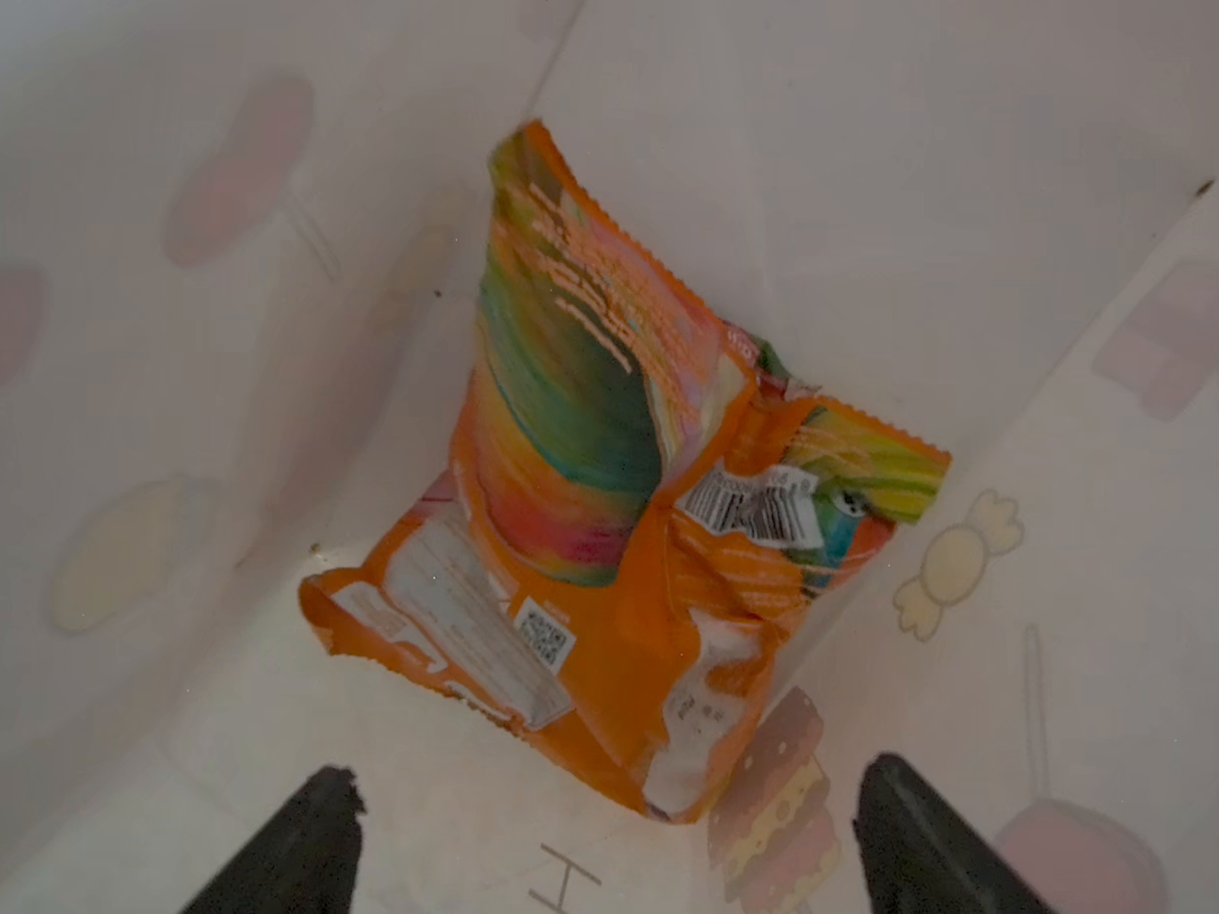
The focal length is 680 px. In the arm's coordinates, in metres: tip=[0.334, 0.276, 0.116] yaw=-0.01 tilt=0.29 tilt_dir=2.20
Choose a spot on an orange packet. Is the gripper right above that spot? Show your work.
Orange packet: pixel (610, 517)
Going straight down, the gripper lands at: (635, 629)
Offset right in the image ≈ -0.006 m
Offset up in the image ≈ 0.021 m
Image right, in the arm's axes = (cos(yaw), sin(yaw)) = (cos(-0.01), sin(-0.01)) = (1.000, -0.010)
Image up, in the arm's axes = (-sin(yaw), cos(yaw)) = (0.010, 1.000)
Move = offset right × image right + offset up × image up = -0.006 × (1.000, -0.010) + 0.021 × (0.010, 1.000) = (-0.006, 0.021) m
New position = tip + move = (0.334, 0.276) + (-0.006, 0.021) = (0.328, 0.297) m
Length of the move = √((-0.006)² + 0.021²) = 0.022 m
Lined up (within 0.02 m)? 0.022 ≥ 0.02, so no
